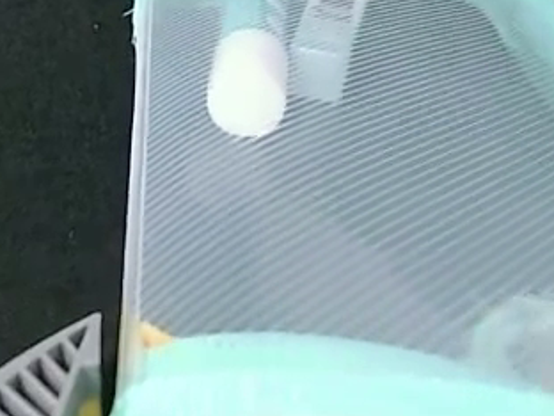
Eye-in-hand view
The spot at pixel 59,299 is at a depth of 26 centimetres.
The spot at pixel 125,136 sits 26 centimetres from the camera.
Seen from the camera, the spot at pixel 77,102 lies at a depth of 26 centimetres.
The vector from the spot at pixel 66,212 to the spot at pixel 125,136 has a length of 3 centimetres.
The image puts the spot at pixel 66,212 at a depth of 26 centimetres.
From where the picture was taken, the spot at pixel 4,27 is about 26 centimetres away.
